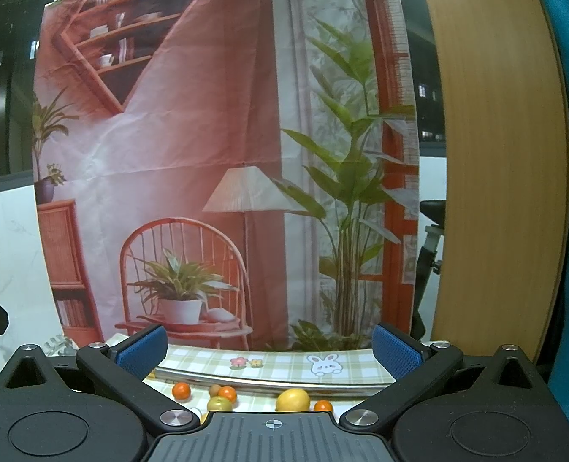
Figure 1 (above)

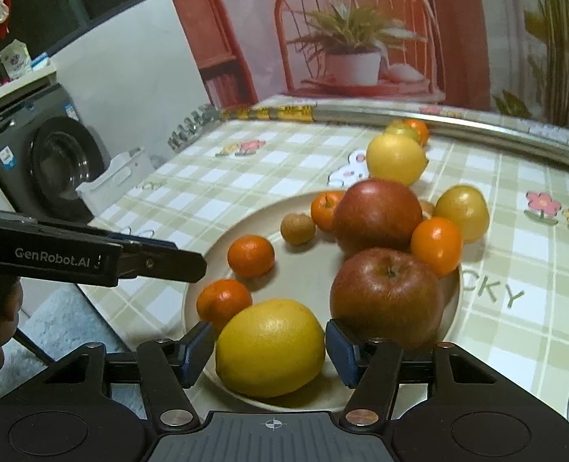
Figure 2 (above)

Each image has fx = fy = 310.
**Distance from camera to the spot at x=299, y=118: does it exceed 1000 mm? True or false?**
false

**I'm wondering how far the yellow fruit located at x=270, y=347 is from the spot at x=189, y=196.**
331 mm

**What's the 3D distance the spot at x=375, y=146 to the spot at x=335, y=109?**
203 mm

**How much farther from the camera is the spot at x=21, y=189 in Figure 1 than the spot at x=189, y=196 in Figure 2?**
682 mm

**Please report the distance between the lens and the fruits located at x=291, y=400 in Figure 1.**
505 mm

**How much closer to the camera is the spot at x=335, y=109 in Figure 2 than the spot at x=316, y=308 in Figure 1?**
453 mm

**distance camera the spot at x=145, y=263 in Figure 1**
905 mm

